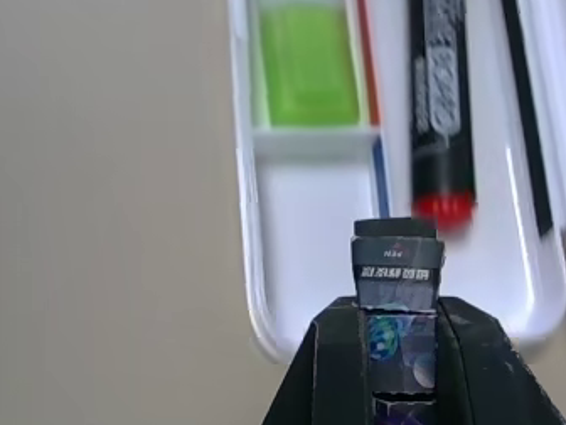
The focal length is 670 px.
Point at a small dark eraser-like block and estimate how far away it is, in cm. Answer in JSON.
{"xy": [400, 338], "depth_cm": 11.3}
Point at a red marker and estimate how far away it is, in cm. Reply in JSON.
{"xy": [442, 135], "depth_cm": 18.4}
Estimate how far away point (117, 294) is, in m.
0.172
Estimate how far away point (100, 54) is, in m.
0.187
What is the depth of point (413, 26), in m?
0.195
